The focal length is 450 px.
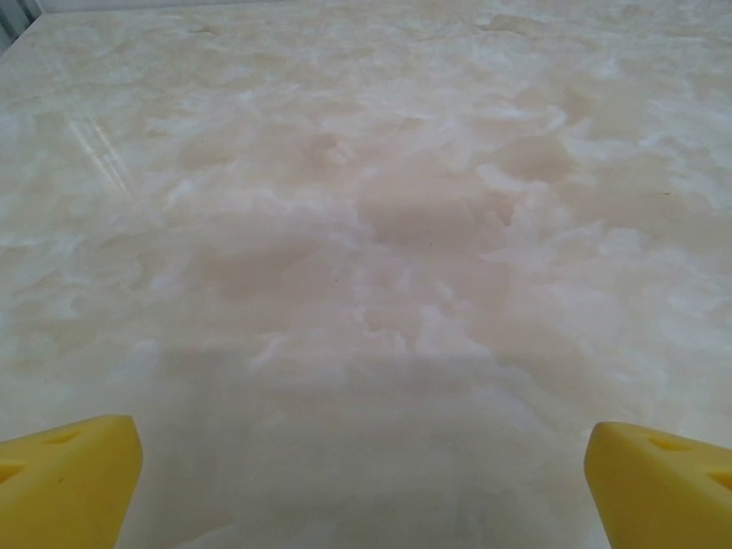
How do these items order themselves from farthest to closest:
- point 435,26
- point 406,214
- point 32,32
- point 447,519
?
point 32,32 > point 435,26 > point 406,214 > point 447,519

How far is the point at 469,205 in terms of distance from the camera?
0.684 ft

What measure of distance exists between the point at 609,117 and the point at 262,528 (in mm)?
256

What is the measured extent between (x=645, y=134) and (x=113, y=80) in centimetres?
32.3

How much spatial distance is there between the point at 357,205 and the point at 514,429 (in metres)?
0.119

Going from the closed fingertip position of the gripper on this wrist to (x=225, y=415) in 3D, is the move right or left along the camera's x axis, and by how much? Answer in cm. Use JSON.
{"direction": "left", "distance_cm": 4.7}

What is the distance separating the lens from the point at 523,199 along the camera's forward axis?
209 millimetres

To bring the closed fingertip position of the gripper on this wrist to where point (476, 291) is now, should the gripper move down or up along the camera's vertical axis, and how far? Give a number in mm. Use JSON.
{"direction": "up", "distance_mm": 29}

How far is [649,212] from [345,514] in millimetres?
180

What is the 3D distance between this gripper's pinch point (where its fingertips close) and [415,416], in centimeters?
6.2

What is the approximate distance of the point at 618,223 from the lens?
19.7 cm

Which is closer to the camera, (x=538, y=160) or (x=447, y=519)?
(x=447, y=519)

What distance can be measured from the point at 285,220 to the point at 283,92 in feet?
0.358

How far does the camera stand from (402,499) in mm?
136

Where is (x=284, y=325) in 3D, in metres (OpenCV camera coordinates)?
(-0.029, 0.018, 0.176)

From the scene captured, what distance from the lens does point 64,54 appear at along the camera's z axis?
1.056ft

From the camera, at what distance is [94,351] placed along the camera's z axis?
0.173 metres

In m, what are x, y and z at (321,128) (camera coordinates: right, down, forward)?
(-0.020, -0.083, 0.250)

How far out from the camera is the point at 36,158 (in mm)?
250

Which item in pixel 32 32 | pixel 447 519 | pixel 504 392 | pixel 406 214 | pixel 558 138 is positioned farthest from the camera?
pixel 32 32

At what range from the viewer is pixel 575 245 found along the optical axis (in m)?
0.191

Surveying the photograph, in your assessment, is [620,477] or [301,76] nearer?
[620,477]

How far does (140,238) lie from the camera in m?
0.208

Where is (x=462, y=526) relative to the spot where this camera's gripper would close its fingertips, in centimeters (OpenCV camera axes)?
(3.0, 3.9, 3.7)

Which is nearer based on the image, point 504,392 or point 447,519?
point 447,519

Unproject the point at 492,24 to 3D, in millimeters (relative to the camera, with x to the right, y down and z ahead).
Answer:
(94, -178, 312)

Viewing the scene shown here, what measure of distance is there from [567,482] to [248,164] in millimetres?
198
